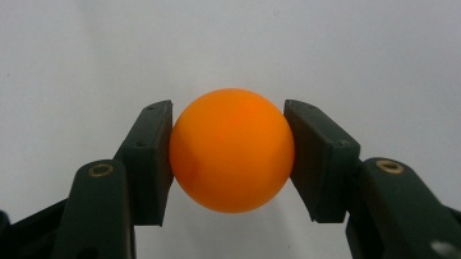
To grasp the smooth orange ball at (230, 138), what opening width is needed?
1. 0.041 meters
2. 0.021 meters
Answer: 1. 0.041 meters
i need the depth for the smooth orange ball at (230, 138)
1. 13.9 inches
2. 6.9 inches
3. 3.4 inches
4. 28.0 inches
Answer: 3. 3.4 inches
